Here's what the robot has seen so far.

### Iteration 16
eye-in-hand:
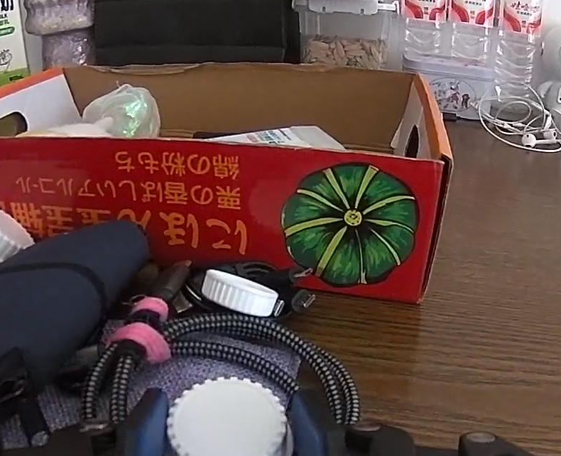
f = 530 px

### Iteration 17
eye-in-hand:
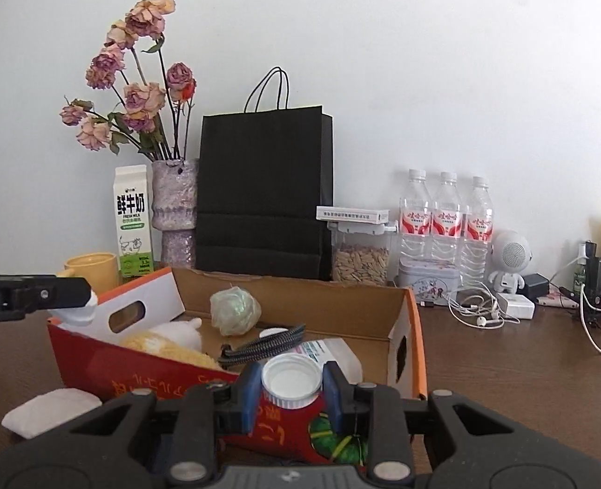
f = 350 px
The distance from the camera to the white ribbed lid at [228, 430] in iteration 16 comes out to 12 cm.
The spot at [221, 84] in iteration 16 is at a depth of 44 cm.
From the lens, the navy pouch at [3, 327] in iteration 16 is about 14 cm away.
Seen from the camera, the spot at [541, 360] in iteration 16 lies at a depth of 21 cm.
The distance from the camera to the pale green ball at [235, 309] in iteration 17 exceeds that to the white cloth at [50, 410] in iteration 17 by 19 cm.
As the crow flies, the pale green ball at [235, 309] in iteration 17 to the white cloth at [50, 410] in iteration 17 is 24 cm.
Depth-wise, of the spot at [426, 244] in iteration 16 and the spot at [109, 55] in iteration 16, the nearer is the spot at [426, 244] in iteration 16.
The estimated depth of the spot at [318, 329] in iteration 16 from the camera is 23 cm.
